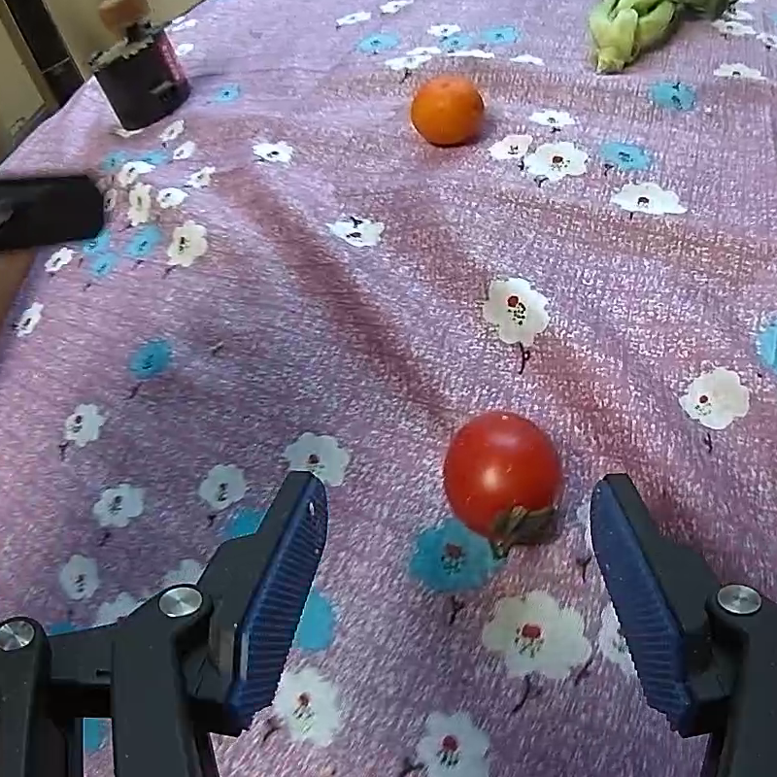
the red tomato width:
2.9 cm
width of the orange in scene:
3.4 cm
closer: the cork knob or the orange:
the orange
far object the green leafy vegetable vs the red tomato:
the green leafy vegetable
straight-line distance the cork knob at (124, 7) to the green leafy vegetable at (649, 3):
32.5 cm
